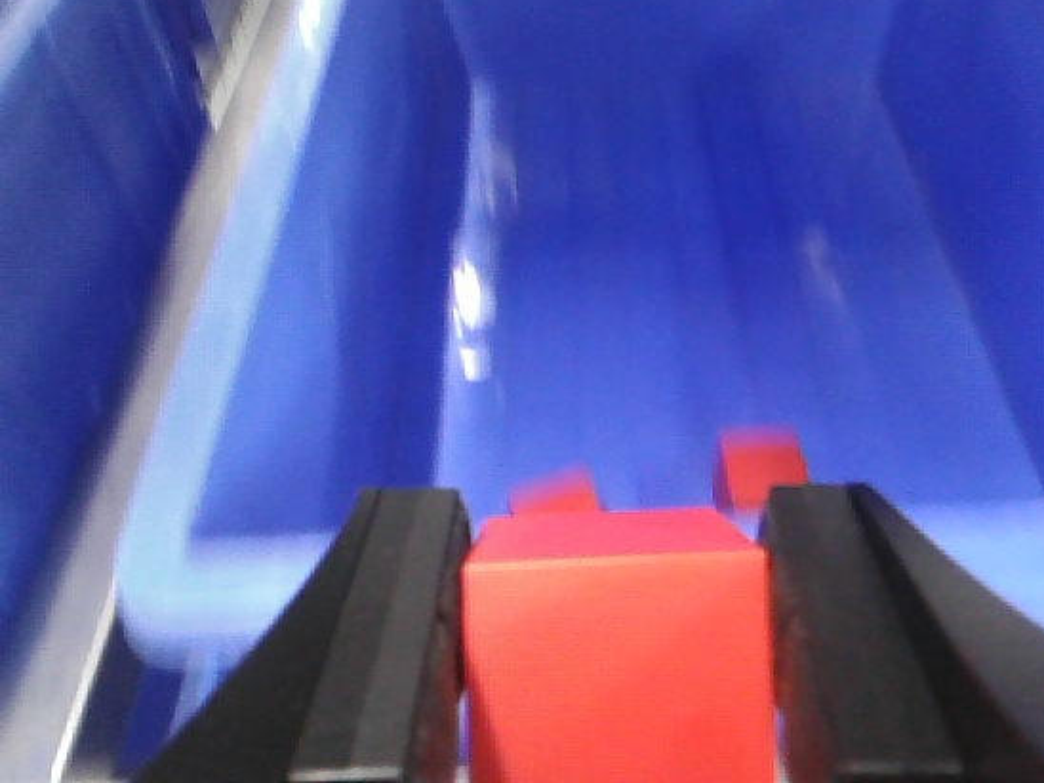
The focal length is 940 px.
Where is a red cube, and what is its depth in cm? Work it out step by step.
Position in the image: (620, 635)
Edge pixels: (466, 654), (769, 644)
Span in pixels = √((769 − 466)² + (654 − 644)²) = 303 px
True span ≈ 3.1 cm
Depth = focal length × true span / span in pixels = 940 × 3.1 / 303 = 9.6 cm
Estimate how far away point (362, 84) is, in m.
0.455
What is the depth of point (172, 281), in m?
0.517
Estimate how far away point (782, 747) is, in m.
0.093
